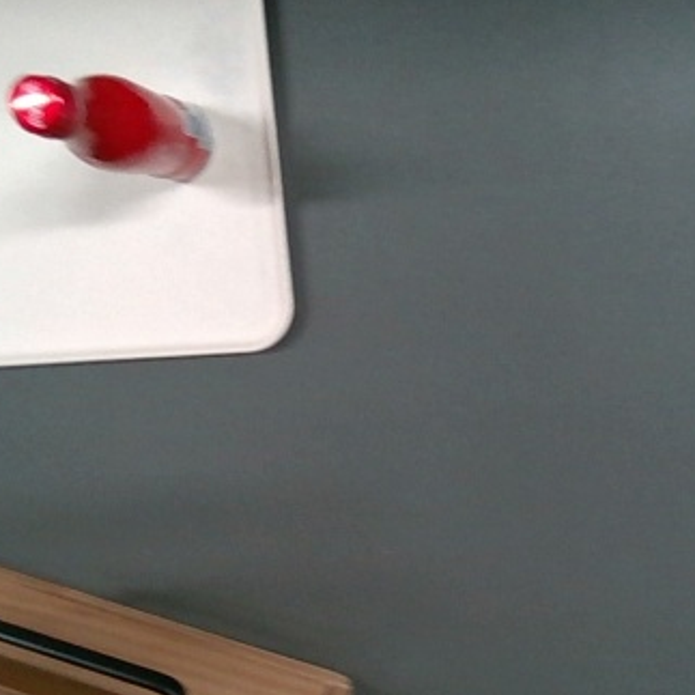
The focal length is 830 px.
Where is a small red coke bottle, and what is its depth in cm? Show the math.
Position in the image: (125, 128)
Edges: (96, 164), (124, 80)
Size in the image = √((124 - 96)² + (164 - 80)²) = 89 px
Actual size ≈ 4.7 cm
Depth = focal length · actual size / size in the image = 830 · 4.7 / 89 = 43.8 cm
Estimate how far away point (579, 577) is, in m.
0.626
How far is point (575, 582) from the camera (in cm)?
62.8
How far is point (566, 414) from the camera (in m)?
0.596
